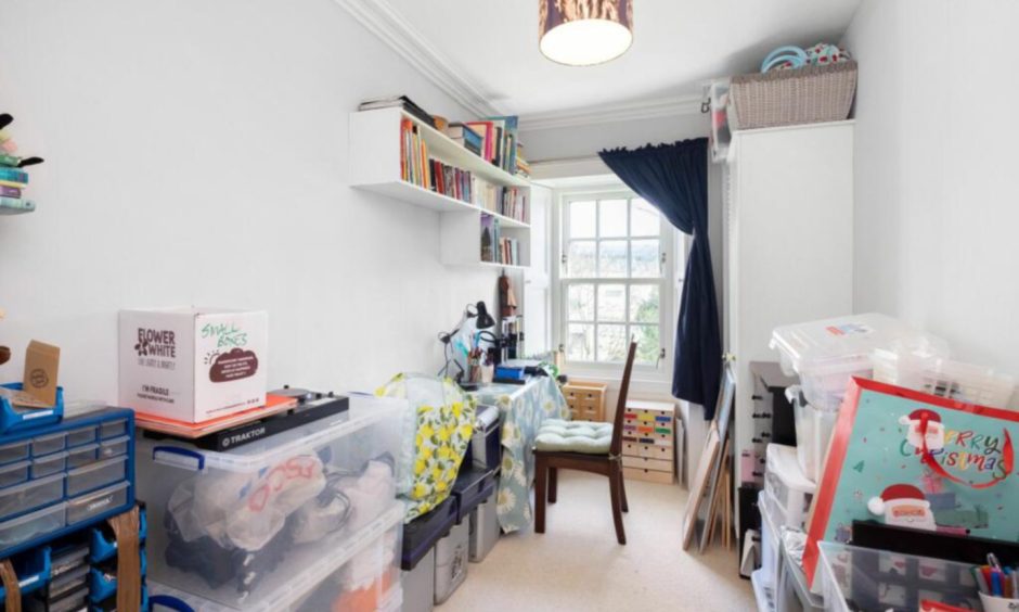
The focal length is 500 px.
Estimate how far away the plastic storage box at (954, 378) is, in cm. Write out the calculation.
Opposite edges: (872, 360), (1015, 394)
Actual size: about 35.0 cm
Size in the image = sqrt((1015 - 872)^2 + (394 - 360)^2) = 147 px
Depth = focal length * actual size / size in the image = 500 * 35.0 / 147 = 119.0 cm
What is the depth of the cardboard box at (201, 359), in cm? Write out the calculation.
Opposite edges: (118, 366), (266, 366)
Actual size: about 38.6 cm
Size in the image = 266 - 118 = 148 px
Depth = focal length * actual size / size in the image = 500 * 38.6 / 148 = 130.4 cm
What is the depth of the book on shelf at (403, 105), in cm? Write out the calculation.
Opposite edges: (358, 105), (435, 122)
Actual size: about 34.6 cm
Size in the image = sqrt((435 - 358)^2 + (122 - 105)^2) = 79 px
Depth = focal length * actual size / size in the image = 500 * 34.6 / 79 = 219.0 cm
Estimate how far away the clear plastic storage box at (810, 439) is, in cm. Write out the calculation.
Opposite edges: (799, 385), (817, 482)
Actual size: about 29.7 cm
Size in the image = sqrt((817 - 799)^2 + (482 - 385)^2) = 99 px
Depth = focal length * actual size / size in the image = 500 * 29.7 / 99 = 150.0 cm
